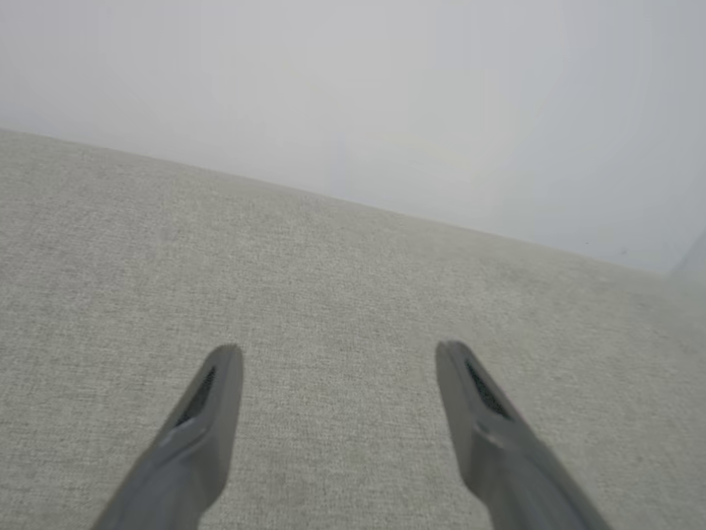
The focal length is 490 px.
pixel (396, 327) distance from lens (cm): 27.5
distant one of pixel (127, 320), pixel (302, 42): pixel (302, 42)
estimated depth of pixel (127, 12) (cm): 44.6
pixel (143, 490) camera range (cm): 6.8
camera range to pixel (8, 302) (cm): 21.5
depth at pixel (370, 447) (cm): 20.4
